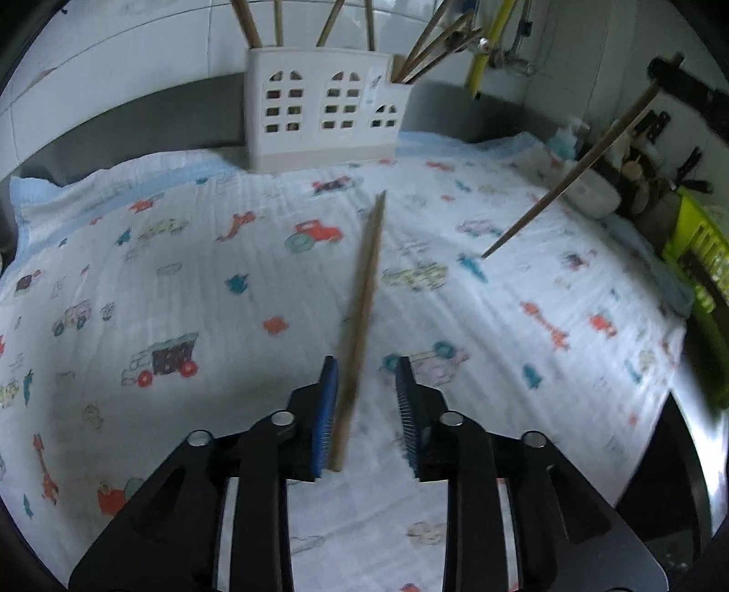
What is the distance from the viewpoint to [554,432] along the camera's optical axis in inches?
5.08

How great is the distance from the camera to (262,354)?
0.143 meters

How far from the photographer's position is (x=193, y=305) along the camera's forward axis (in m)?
0.155

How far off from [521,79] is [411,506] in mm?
747

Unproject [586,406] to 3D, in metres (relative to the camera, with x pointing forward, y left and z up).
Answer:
(0.142, -0.155, -0.079)

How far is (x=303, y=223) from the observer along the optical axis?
22.1cm

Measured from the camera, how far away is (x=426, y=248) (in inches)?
8.64

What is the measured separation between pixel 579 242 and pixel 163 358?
443mm

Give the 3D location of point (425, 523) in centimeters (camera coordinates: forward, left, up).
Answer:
(9.6, -2.7, -10.6)

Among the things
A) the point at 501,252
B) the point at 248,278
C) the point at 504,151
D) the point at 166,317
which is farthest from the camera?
the point at 504,151

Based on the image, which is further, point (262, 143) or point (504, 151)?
point (504, 151)

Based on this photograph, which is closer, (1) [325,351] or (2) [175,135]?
(1) [325,351]

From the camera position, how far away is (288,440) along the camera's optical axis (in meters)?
0.071

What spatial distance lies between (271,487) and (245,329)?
4.48 inches

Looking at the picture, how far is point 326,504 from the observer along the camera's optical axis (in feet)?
0.324

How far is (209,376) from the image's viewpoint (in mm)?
128

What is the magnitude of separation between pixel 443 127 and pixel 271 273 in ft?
1.440

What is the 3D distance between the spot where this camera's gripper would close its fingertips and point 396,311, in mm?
54

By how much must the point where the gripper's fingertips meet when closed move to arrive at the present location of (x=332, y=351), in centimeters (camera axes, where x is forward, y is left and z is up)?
(2.1, 1.8, 0.3)

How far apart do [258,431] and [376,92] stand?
0.322 metres

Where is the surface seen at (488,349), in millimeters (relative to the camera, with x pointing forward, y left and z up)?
(165, -77, -35)

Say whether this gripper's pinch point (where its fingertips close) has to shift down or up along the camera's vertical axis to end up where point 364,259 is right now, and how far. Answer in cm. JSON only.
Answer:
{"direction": "up", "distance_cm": 6.0}

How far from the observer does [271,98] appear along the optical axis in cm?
21.4

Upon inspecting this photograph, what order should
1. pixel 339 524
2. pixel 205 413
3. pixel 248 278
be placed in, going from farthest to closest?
pixel 248 278 > pixel 205 413 > pixel 339 524

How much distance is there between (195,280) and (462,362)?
0.182 meters

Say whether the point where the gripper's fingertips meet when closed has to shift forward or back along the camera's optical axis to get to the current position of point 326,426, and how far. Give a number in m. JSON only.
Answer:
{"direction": "back", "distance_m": 0.047}

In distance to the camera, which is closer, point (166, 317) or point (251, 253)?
point (166, 317)
